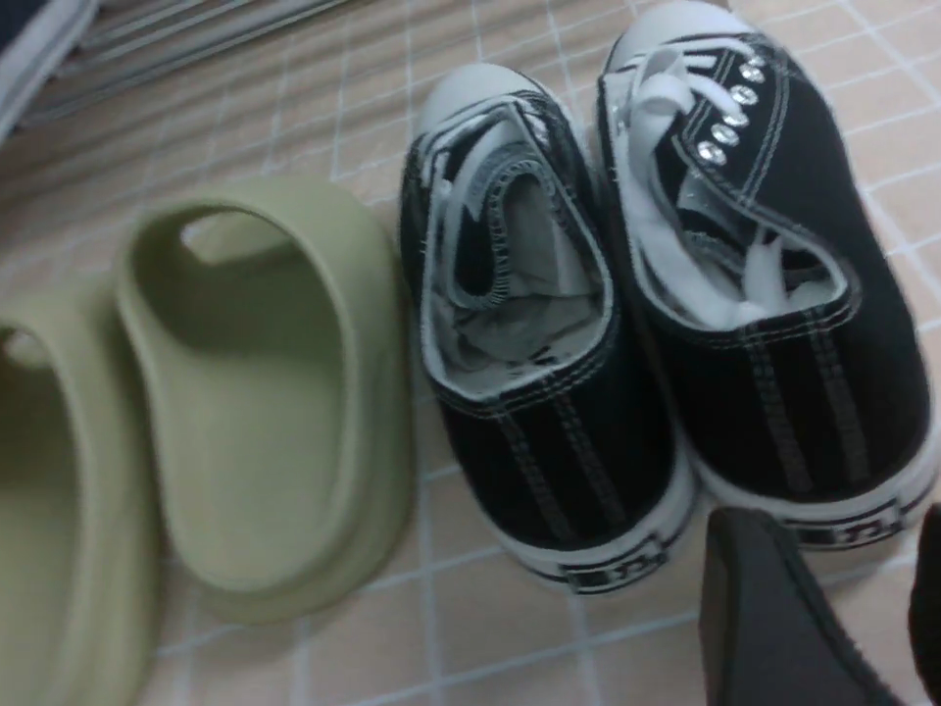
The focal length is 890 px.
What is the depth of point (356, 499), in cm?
29.6
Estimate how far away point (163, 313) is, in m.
0.38
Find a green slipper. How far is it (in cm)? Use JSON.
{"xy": [262, 307], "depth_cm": 41.3}
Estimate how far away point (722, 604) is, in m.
0.10
